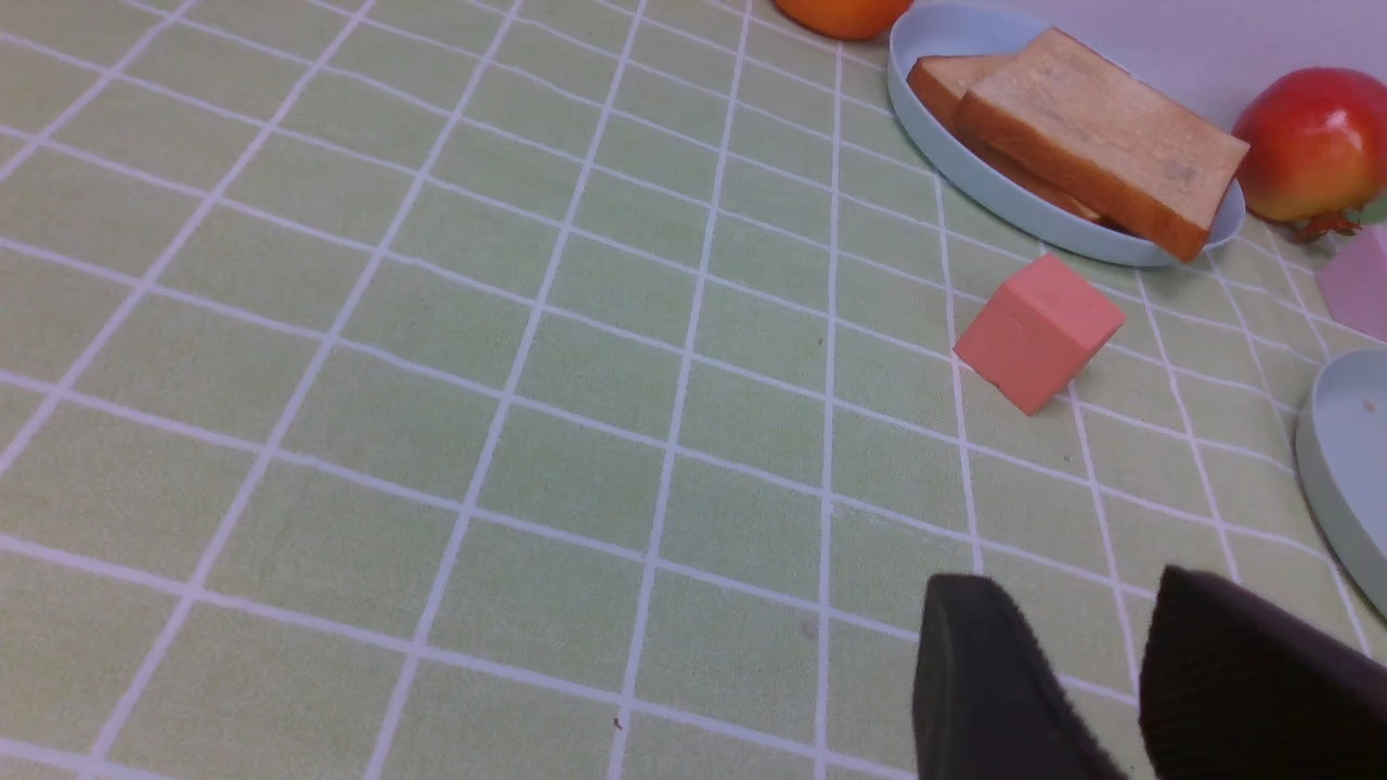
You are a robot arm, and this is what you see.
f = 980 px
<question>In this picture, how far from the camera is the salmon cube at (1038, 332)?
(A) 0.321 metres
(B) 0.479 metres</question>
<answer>(A) 0.321 metres</answer>
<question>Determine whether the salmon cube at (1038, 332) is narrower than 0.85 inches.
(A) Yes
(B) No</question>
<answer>(B) No</answer>
